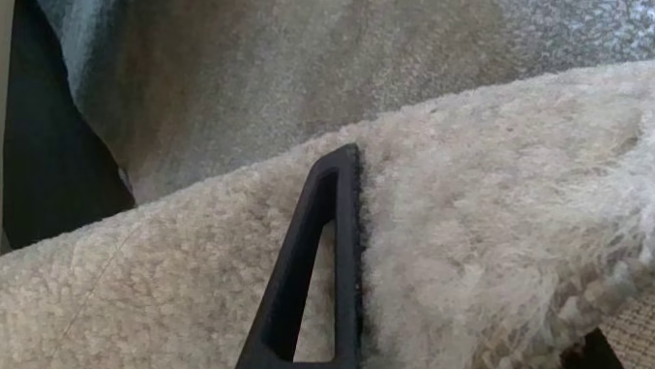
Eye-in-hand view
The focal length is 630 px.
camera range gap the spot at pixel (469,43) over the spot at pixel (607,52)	48 millimeters
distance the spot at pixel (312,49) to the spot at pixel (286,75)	30 millimeters
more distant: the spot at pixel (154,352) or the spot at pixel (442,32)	the spot at pixel (442,32)
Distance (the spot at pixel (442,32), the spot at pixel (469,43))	17 millimeters
